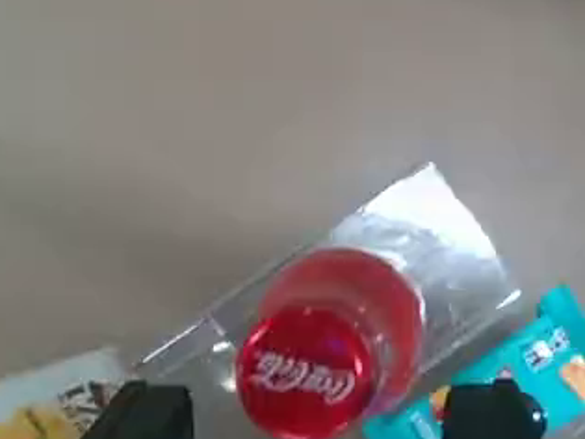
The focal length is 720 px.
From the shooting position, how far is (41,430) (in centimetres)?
25.1

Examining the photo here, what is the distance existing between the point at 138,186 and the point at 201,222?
0.050 m

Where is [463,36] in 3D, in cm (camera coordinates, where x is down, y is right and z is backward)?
(-12.3, 11.5, -47.0)

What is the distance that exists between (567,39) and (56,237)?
1.212ft

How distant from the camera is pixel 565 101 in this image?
45.8 cm

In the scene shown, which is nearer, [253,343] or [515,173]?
[253,343]

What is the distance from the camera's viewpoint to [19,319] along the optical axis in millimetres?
508

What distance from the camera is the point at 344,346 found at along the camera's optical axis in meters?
0.141

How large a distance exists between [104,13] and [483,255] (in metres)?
0.328

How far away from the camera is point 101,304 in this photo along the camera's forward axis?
1.640ft

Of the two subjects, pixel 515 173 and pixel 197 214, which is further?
pixel 197 214

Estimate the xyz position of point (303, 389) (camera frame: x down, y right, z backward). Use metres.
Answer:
(0.033, 0.002, -0.142)

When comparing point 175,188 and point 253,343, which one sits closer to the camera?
point 253,343

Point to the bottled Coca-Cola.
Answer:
(316, 359)

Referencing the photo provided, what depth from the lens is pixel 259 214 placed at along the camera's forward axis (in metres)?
0.486

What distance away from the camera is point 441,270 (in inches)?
12.62

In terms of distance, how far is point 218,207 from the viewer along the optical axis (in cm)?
49.0

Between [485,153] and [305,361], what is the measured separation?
13.93 inches
